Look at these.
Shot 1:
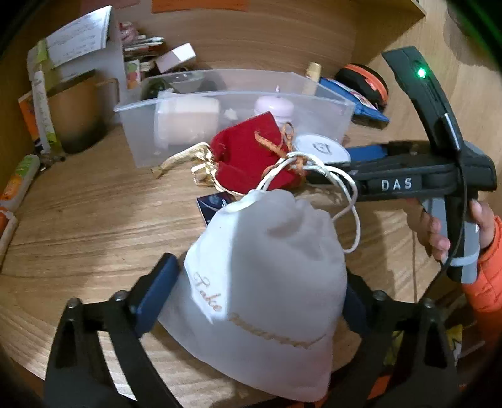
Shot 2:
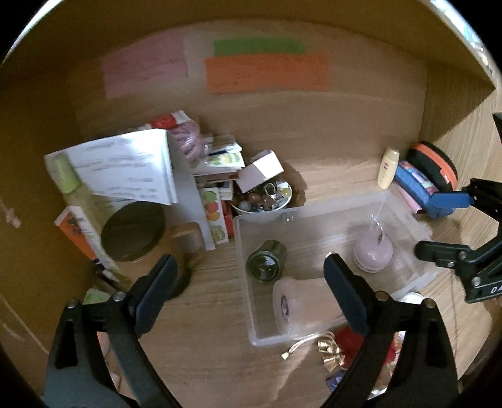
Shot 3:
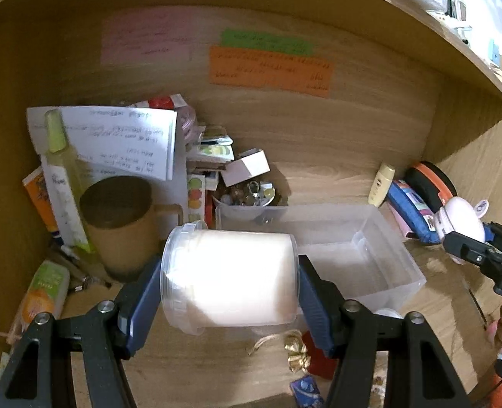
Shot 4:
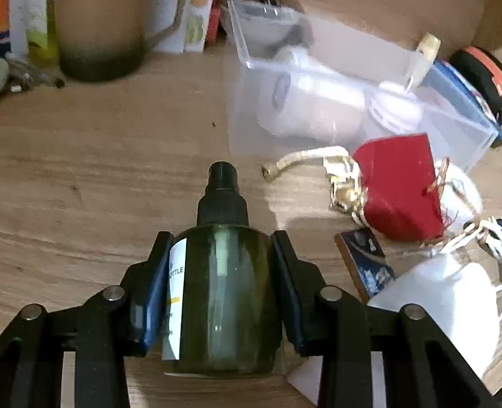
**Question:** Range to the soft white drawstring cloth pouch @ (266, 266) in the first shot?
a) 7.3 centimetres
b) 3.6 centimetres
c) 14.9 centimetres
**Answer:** a)

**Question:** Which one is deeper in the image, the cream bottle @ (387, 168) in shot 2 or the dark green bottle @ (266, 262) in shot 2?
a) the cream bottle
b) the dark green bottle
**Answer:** a)

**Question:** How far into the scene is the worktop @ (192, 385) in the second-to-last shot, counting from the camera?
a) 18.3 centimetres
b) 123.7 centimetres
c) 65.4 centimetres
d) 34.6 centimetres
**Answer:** a)

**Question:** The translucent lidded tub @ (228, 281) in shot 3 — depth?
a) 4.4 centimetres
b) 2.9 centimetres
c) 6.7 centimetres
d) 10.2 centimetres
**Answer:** d)

